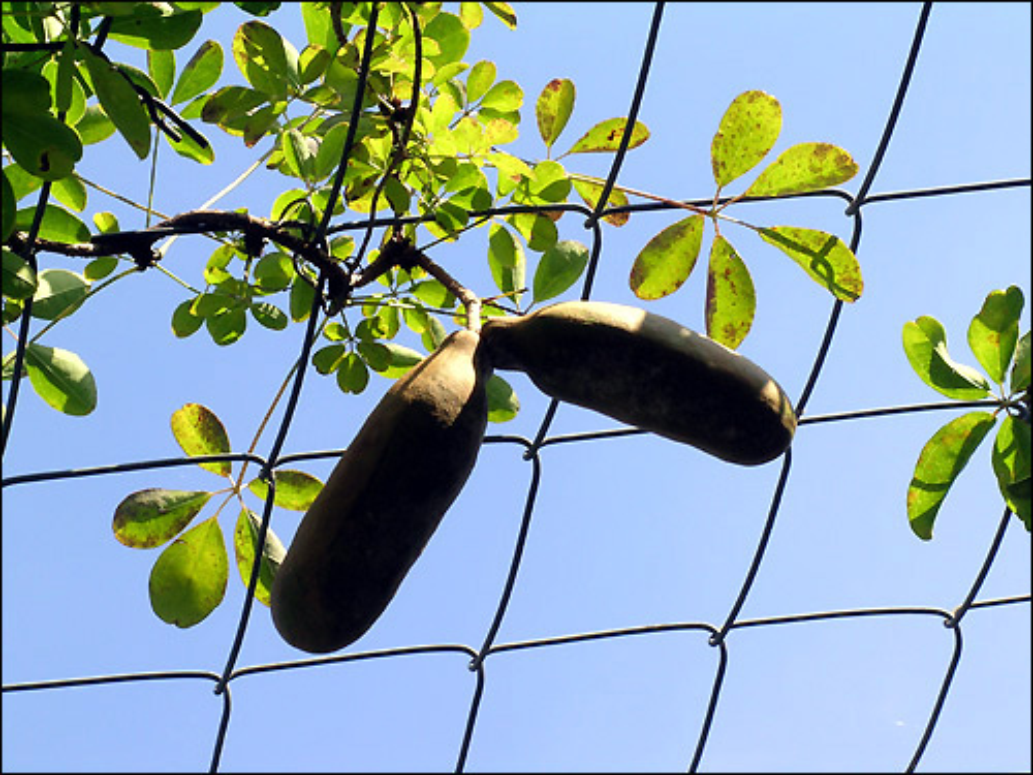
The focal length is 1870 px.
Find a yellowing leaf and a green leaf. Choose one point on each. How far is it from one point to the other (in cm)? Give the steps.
Yellowing leaf: pixel (728, 296), depth: about 69.3 cm
Green leaf: pixel (943, 468), depth: about 69.1 cm
Difference in the image plane: about 10.1 cm
Depth difference = 69.3 - 69.1 = 0.2 cm
Total distance = sqrt(difference in the image plane^2 + depth difference^2) = sqrt(10.1^2 + 0.2^2) = 10.1 cm
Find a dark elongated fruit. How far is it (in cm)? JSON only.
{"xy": [385, 501], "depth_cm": 60.9}
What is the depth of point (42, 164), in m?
0.602
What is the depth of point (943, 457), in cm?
69.1
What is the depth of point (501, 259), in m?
0.694
